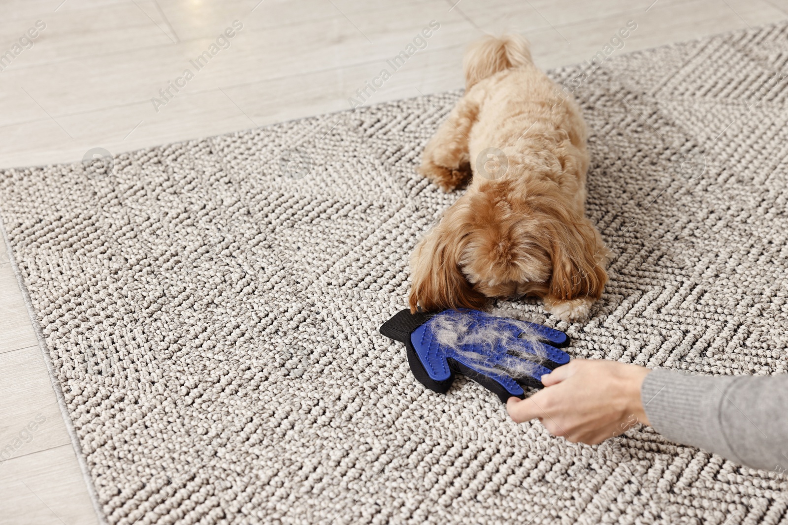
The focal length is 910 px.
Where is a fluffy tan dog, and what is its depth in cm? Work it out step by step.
Pixel: (509, 194)
Edge pixels: (507, 35), (511, 297)
Apparent size = sqrt((511 - 507)**2 + (297 - 35)**2) = 262 px
True size ~ 30.9 cm
Depth = focal length * true size / apparent size = 910 * 30.9 / 262 = 107.3 cm
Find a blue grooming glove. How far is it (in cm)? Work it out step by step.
Pixel: (476, 350)
Edge pixels: (380, 332), (568, 360)
Apparent size = sqrt((568 - 380)**2 + (360 - 332)**2) = 190 px
True size ~ 21.7 cm
Depth = focal length * true size / apparent size = 910 * 21.7 / 190 = 103.9 cm
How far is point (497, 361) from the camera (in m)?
1.02
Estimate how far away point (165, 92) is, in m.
1.47
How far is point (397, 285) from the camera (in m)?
1.14
